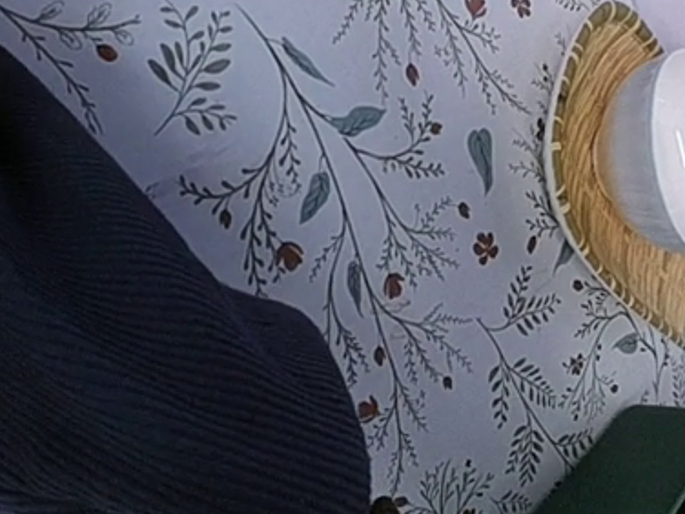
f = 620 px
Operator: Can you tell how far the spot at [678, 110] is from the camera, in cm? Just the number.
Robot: 32.0
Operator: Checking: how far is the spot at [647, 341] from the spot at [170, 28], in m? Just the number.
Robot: 0.364
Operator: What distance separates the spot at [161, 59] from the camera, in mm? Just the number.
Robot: 212
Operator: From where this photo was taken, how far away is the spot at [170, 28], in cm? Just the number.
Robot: 21.3
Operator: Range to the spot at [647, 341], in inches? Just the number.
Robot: 15.7
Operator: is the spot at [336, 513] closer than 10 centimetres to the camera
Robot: yes
